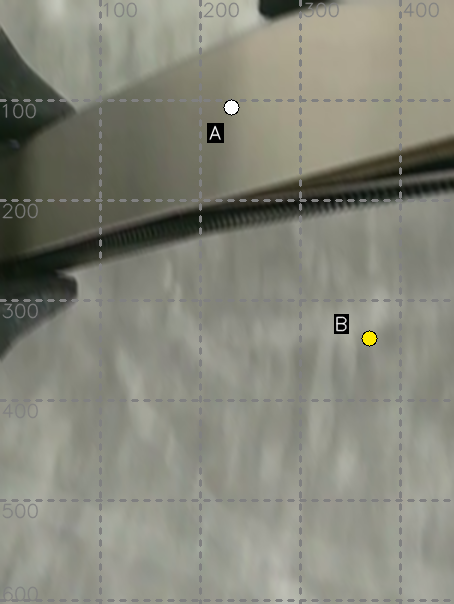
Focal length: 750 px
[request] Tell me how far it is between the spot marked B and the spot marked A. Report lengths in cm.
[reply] 25.9 cm
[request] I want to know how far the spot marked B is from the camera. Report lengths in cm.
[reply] Approximately 33.6 cm.
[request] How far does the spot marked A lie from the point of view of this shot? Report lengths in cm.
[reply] 8.7 cm or so.
